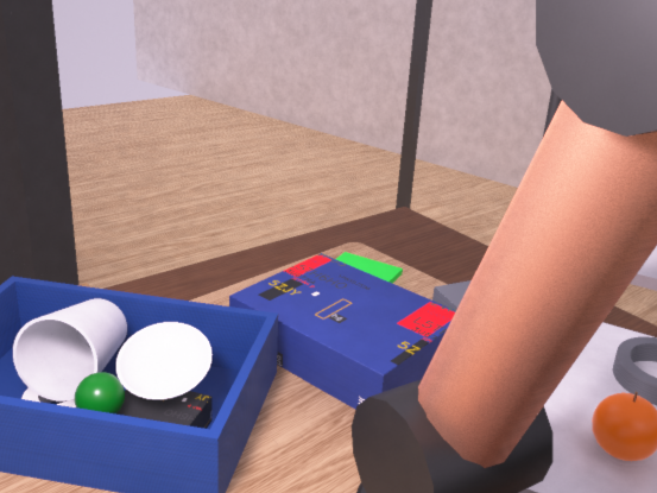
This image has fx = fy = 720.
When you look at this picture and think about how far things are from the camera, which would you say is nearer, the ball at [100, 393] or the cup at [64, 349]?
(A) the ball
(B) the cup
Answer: A
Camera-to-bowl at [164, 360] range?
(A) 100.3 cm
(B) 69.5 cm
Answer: B
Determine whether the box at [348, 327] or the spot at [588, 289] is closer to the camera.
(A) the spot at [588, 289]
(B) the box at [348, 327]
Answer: A
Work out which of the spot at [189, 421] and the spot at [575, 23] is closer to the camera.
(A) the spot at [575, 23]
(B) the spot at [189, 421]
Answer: A
